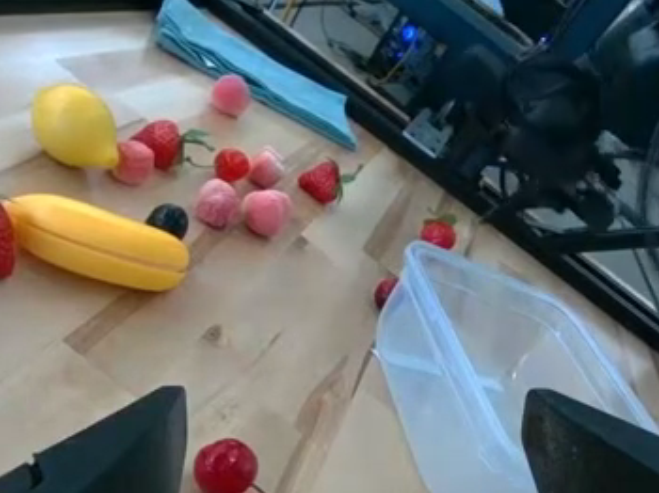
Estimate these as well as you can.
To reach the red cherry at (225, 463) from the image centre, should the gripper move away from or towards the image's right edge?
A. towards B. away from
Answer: B
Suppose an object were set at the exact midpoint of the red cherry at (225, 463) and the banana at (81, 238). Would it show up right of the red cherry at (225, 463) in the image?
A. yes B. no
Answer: B
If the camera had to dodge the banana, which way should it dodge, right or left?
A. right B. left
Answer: A
